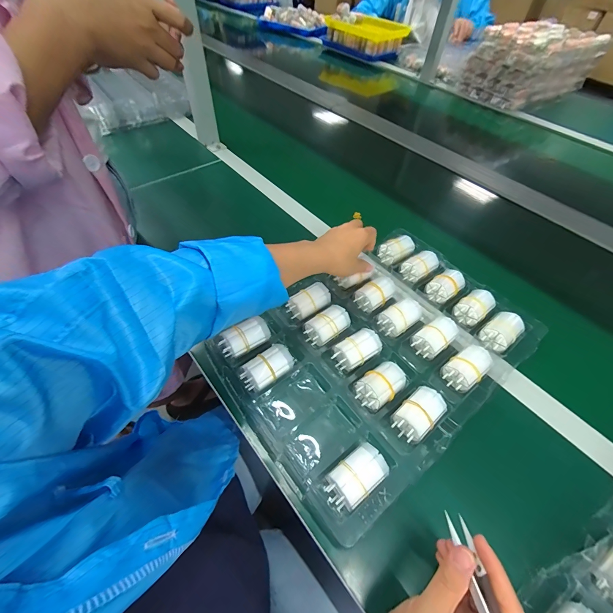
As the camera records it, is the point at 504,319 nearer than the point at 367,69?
Yes

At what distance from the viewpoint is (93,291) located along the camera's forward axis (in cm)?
19.3

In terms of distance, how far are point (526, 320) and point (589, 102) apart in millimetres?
1362

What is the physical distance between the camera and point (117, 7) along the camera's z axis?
27.6cm

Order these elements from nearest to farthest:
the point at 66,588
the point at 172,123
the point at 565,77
the point at 66,588
the point at 172,123
the point at 565,77

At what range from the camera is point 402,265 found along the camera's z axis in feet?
1.607

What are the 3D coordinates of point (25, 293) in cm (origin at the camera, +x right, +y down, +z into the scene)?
(-15.4, -0.7, 16.9)

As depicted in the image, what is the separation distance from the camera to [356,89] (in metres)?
1.266

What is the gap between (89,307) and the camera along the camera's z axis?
18.5 centimetres

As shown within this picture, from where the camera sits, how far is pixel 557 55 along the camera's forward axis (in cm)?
84.3

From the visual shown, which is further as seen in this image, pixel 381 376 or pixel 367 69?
pixel 367 69

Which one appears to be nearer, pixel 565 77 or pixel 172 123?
pixel 172 123

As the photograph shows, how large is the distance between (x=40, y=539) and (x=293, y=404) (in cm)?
26.7

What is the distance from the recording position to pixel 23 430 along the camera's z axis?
0.155 meters

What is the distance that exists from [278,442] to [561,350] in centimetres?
131.7

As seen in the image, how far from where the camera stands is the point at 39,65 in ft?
0.785

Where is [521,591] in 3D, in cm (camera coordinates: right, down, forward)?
(19.5, 25.9, 28.0)

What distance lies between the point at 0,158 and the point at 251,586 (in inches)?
15.76

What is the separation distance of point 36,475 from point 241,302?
0.165m

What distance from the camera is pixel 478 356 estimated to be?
38.8 cm

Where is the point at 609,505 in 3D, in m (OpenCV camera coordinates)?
(0.317, 0.208, 0.322)

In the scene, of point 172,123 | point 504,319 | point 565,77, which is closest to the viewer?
point 504,319

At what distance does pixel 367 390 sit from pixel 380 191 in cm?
116.1
